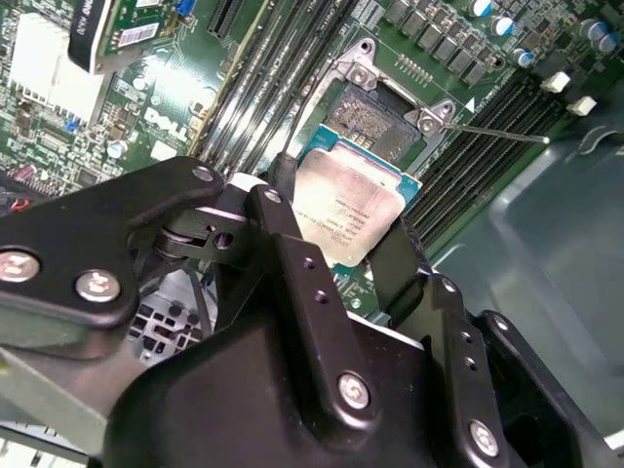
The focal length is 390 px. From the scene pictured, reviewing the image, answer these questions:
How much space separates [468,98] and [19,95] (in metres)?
0.254

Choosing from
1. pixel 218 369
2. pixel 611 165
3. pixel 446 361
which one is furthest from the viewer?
pixel 611 165

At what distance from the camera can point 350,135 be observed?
0.729 feet

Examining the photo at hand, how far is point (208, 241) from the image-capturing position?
4.17 inches

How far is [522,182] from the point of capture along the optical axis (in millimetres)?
231

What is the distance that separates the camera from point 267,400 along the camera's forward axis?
2.49 inches

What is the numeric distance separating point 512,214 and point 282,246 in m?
0.187

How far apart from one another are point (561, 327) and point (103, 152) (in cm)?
26.3

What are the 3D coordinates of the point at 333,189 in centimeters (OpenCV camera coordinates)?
(0.9, -1.6, 14.8)

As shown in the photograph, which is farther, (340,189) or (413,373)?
(340,189)

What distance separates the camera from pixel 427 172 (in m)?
0.232

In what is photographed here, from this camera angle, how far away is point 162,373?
0.060 meters

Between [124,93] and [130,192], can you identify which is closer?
[130,192]

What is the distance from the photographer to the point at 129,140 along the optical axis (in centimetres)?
23.2

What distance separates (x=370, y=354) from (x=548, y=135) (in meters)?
0.196

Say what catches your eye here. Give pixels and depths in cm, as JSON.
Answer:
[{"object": "small square silvery-topped cpu", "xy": [355, 210], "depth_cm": 15.2}]

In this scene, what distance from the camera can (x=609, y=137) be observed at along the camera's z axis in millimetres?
192

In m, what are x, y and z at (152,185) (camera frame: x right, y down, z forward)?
(-0.038, -0.011, 0.093)
